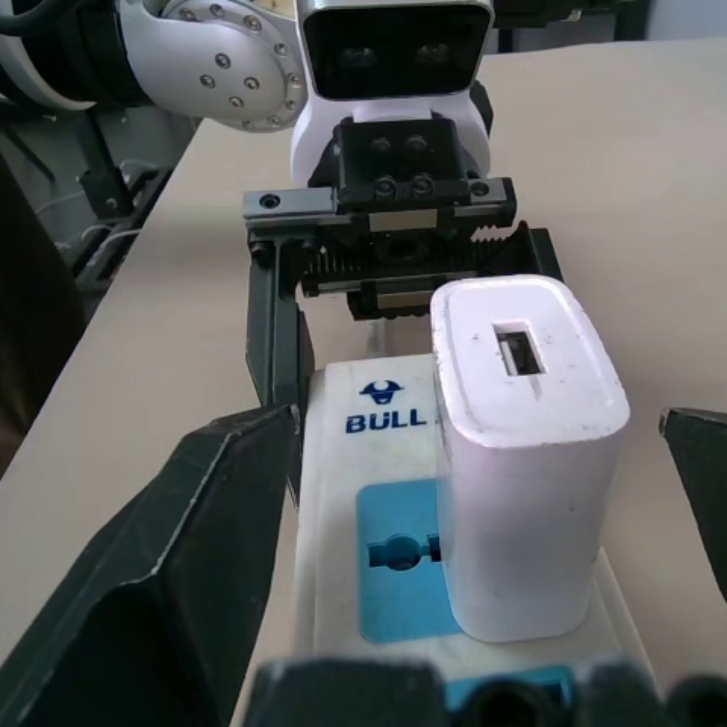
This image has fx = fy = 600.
The white charger is approximately twenty-five millimetres in width.
The distance between the lens and the white charger is eighty-one millimetres.
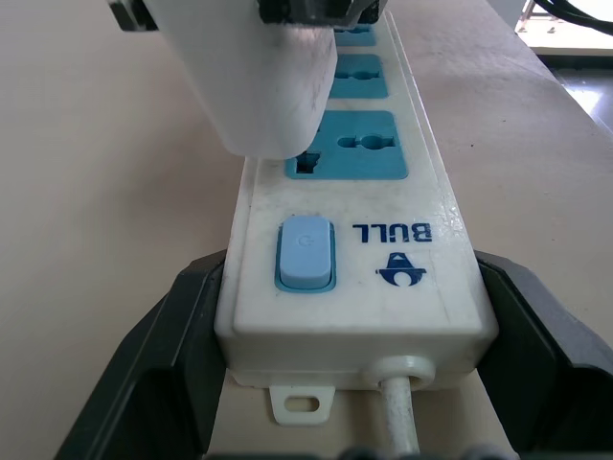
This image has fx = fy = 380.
The blue switch is approximately thirteen millimetres in width.
The distance between the lens and the blue switch is eighty-three millimetres.
